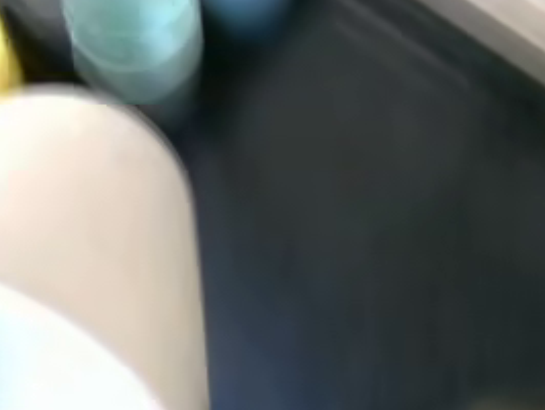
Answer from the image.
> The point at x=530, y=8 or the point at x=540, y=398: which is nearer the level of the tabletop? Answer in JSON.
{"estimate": "point at x=540, y=398"}
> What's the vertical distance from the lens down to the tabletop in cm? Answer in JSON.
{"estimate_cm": 41.7}
